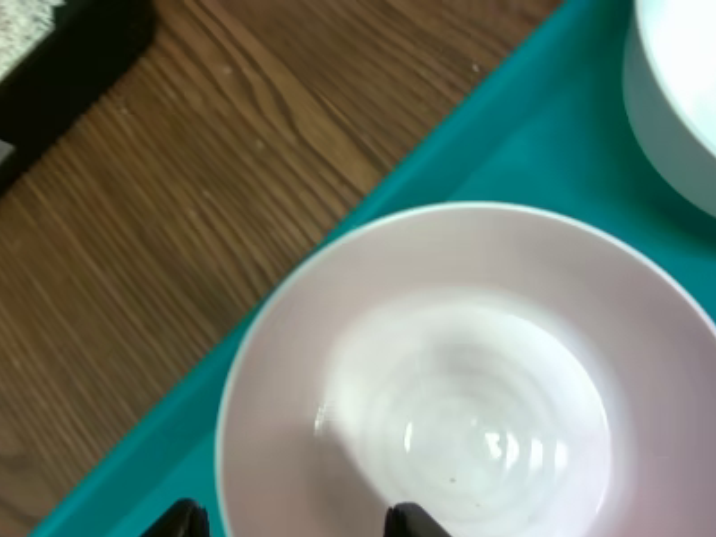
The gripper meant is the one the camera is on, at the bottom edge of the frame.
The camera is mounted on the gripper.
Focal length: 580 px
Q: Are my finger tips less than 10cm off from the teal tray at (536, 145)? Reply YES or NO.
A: NO.
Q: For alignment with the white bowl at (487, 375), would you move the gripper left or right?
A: Should be right.
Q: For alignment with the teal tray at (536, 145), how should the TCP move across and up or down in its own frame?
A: You'd move 7.6cm right and 4.5cm up.
